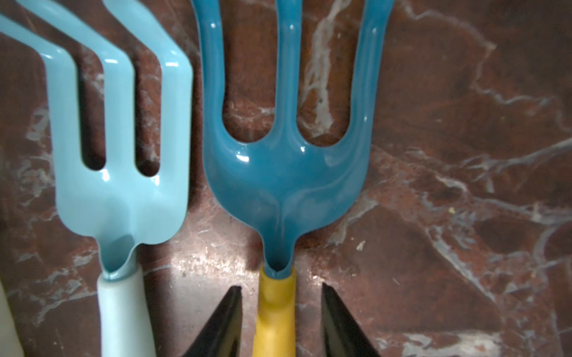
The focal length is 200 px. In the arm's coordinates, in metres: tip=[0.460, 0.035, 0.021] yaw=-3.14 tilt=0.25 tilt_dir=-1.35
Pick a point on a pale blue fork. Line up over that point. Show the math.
Pale blue fork: at (123, 192)
Spot straight below the gripper: (280, 294)
Gap right in the picture: about -0.076 m
Gap up in the picture: about 0.043 m
Picture right, in the arm's axes = (cos(yaw), sin(yaw)) = (cos(-3.14), sin(-3.14)) = (-1.000, -0.002)
Picture up, in the arm's axes = (-sin(yaw), cos(yaw)) = (0.002, -1.000)
Move = gap right * picture right + gap up * picture up = -0.076 * (-1.000, -0.002) + 0.043 * (0.002, -1.000) = (0.076, -0.043) m
Target = tip + move = (0.460, 0.035) + (0.076, -0.043) = (0.536, -0.008) m
Distance to move = sqrt(0.076^2 + (-0.043)^2) = 0.087 m
Lined up to begin with (within 0.02 m)? 0.087 >= 0.02, so no
